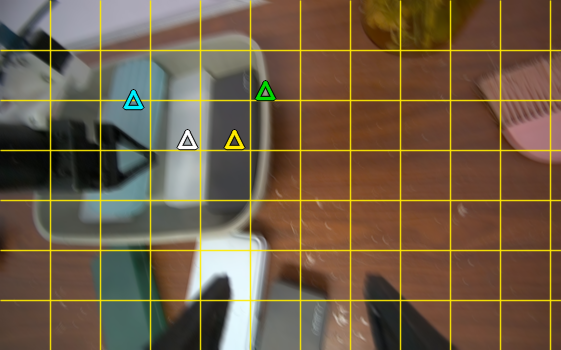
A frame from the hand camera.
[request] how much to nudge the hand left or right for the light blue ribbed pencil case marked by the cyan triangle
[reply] 0.232 m left
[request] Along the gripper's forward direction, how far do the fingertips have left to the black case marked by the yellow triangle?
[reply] 0.208 m
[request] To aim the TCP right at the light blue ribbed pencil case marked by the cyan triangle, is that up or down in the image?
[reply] up
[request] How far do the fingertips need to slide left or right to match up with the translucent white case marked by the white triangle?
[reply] 0.154 m left
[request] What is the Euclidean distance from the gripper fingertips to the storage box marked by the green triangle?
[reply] 0.215 m
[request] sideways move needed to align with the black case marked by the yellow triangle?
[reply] 0.077 m left
